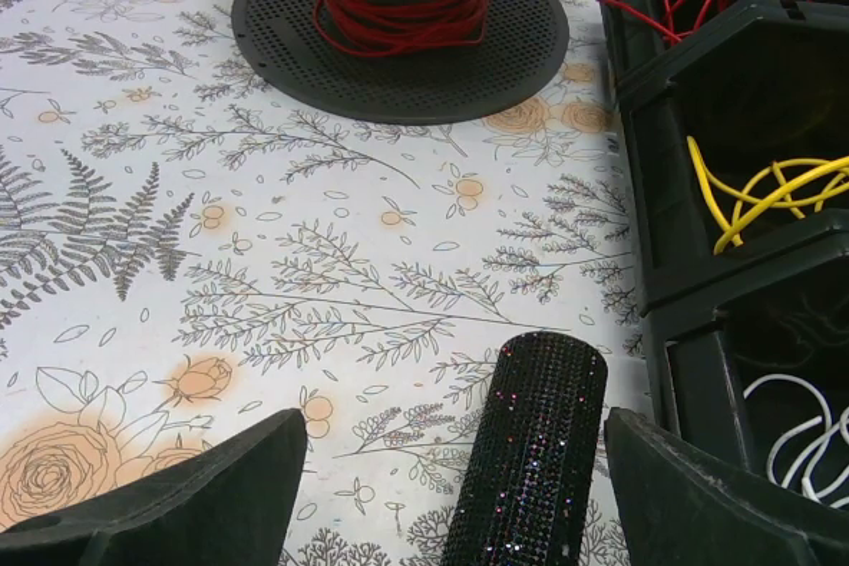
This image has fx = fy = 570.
Q: Please find the distance between the spool at 451,85 and the gripper's fingertips. [meters] Just the number.
A: 0.225
Q: Please find the distance between the red coil at 377,29 and the gripper's fingertips. [meters] Just the number.
A: 0.254
